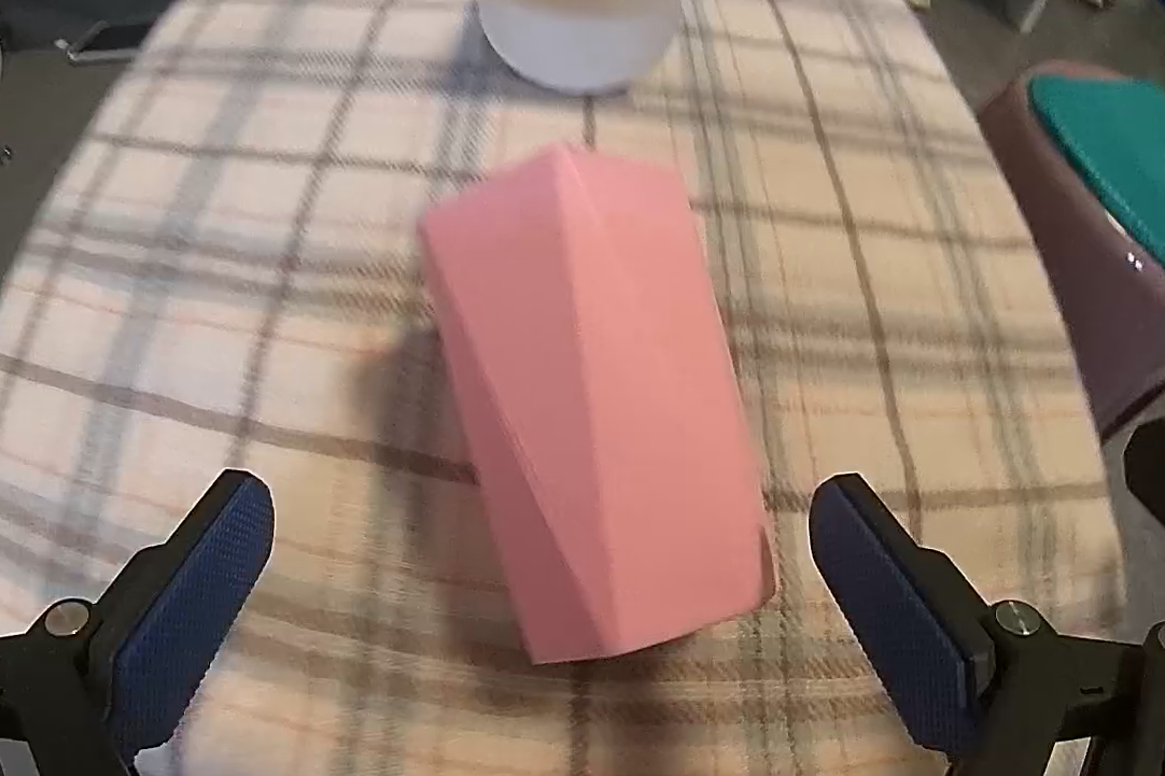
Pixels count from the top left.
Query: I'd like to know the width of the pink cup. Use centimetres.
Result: 5.6
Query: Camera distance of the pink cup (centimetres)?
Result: 11.8
